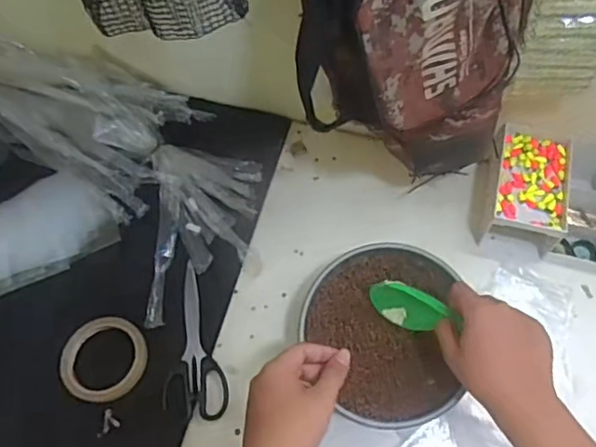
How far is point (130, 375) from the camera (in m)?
0.698
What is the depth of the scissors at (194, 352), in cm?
72.3
